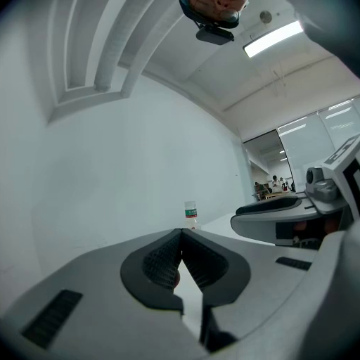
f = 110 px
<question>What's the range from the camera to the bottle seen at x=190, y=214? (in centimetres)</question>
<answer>35.8 cm</answer>
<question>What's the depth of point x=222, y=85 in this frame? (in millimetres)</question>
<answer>1979 mm</answer>
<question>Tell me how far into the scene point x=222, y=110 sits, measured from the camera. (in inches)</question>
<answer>100.8 in</answer>
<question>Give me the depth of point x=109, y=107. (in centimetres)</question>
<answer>65.0 cm</answer>
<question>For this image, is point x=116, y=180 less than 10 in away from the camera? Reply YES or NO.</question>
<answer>NO</answer>
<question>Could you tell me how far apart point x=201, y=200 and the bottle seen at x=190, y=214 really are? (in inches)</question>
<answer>28.0 in</answer>
